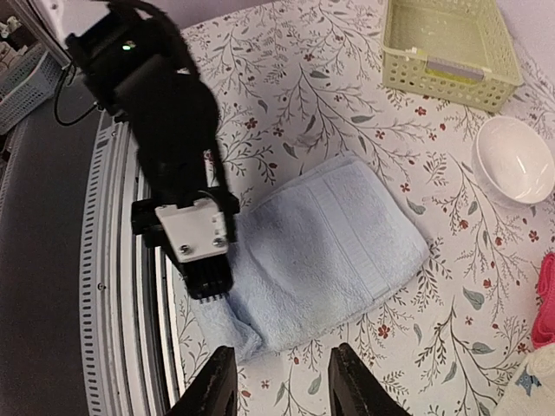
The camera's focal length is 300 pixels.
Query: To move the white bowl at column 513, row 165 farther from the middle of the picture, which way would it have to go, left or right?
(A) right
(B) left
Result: A
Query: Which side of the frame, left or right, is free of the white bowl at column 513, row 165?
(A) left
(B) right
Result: A
